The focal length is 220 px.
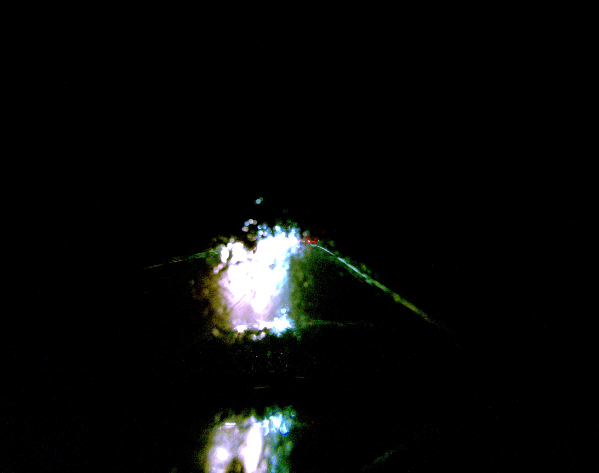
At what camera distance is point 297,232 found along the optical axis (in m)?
25.2

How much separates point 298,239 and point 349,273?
16.1 meters

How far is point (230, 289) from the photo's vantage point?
6720 mm

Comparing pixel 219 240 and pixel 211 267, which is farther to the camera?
pixel 219 240

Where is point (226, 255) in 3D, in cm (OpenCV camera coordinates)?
(-605, 159, 1754)

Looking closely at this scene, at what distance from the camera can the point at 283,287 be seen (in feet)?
22.1

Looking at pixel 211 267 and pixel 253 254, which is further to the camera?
pixel 253 254

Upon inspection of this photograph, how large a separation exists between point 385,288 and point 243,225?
38509 mm

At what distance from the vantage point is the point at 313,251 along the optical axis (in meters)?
25.2

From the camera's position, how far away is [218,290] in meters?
6.83

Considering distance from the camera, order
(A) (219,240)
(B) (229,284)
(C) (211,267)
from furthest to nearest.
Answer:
(A) (219,240), (C) (211,267), (B) (229,284)

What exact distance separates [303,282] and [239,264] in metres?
7.61

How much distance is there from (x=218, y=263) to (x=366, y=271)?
9.39 m

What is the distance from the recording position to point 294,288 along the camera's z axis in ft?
22.3

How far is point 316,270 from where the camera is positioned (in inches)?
399

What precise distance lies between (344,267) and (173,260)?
25.9 ft

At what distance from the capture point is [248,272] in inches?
558

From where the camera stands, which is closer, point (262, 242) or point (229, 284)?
point (229, 284)

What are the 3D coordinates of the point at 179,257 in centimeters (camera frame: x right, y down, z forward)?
(-576, 104, 1044)

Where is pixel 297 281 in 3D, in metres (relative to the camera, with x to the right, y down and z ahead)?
(-0.20, 1.60, 7.88)

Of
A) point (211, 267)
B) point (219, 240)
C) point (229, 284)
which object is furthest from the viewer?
point (219, 240)

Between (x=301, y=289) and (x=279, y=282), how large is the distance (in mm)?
1307

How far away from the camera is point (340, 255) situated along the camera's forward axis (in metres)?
15.5
